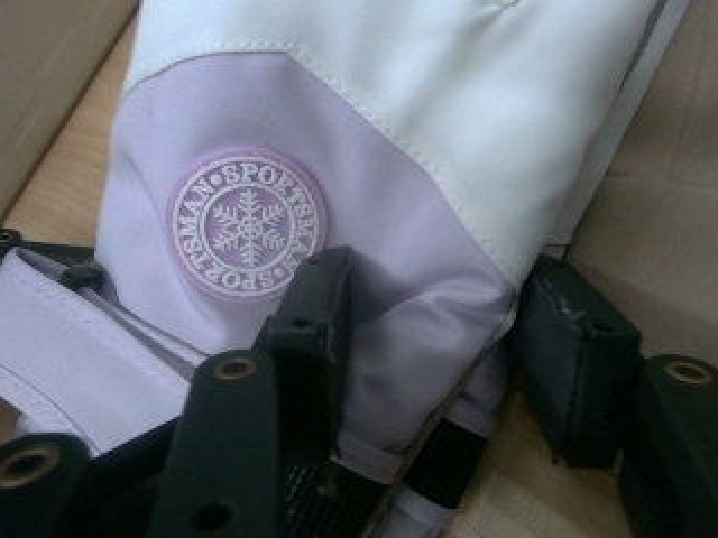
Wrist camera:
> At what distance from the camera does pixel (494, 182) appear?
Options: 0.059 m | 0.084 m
0.084 m
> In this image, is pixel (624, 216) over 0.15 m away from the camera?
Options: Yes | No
No
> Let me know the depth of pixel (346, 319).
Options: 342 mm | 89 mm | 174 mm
89 mm
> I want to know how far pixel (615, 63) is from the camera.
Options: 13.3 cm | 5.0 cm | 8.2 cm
8.2 cm
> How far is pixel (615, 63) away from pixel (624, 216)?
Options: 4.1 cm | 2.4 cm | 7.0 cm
4.1 cm
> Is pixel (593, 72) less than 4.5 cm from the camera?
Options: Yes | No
No
